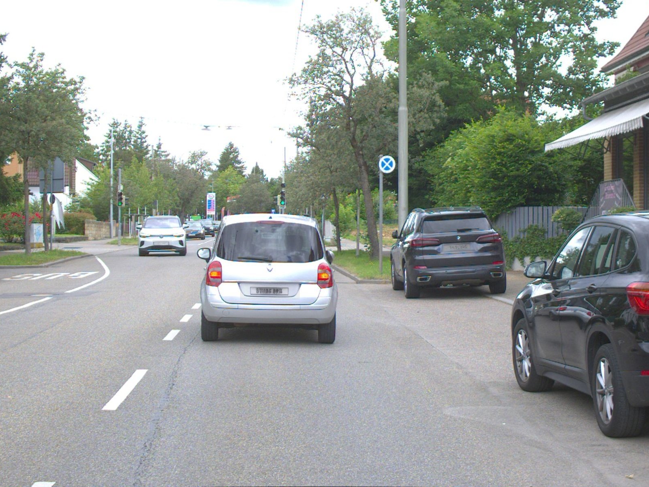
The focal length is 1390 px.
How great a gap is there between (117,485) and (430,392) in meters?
5.02

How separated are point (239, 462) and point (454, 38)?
38.2 meters

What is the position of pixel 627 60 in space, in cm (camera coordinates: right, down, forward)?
(1215, -730, 5598)

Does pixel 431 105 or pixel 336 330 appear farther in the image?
pixel 431 105

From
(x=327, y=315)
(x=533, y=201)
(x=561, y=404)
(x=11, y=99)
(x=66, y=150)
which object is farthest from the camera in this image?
(x=66, y=150)

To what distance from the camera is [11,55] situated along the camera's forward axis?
2318 inches

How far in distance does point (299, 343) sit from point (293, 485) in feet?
28.3

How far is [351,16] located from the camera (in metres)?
42.5

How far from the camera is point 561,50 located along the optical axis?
45160 mm

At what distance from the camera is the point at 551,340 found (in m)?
11.8

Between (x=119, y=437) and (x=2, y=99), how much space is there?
130 feet

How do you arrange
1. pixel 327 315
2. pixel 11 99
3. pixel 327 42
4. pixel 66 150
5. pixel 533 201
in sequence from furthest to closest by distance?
pixel 66 150 > pixel 11 99 > pixel 327 42 > pixel 533 201 > pixel 327 315

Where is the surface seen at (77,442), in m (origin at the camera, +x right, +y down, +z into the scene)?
(-1.66, 1.33, 9.30)

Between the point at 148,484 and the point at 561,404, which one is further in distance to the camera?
the point at 561,404

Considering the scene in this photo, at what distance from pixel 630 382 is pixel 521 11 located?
3704 centimetres

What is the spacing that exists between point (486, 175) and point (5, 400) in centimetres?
2737

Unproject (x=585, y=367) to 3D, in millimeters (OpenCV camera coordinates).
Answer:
(2268, 1067, 12092)

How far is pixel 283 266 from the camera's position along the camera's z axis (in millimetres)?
16021

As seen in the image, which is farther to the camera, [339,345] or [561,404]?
[339,345]

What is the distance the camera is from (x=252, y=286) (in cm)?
1601

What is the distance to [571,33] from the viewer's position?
46726 millimetres

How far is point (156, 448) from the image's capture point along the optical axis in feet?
30.1

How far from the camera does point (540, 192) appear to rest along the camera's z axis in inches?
1431
